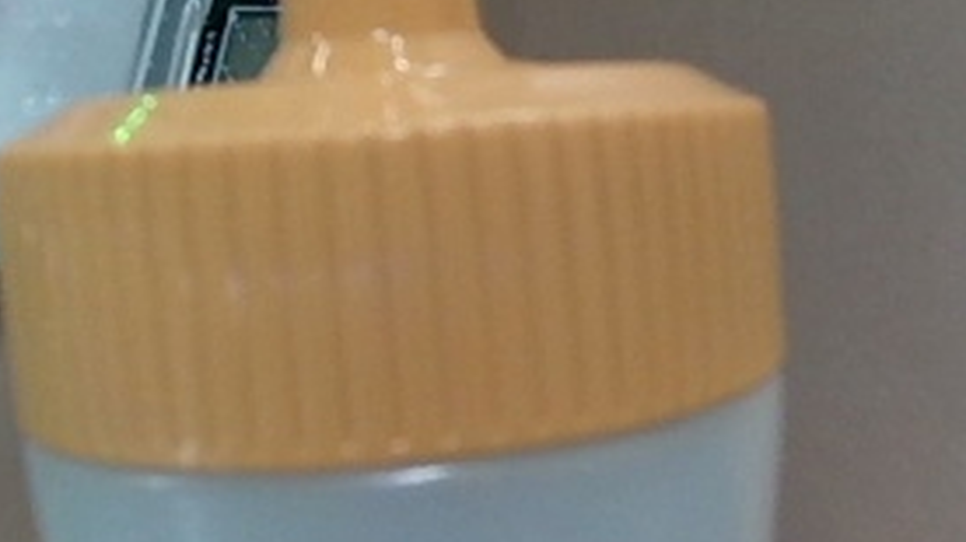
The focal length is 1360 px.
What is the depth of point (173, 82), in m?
0.332
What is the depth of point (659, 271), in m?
0.074
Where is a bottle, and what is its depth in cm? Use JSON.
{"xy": [397, 330], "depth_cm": 7.0}
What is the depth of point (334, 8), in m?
0.082
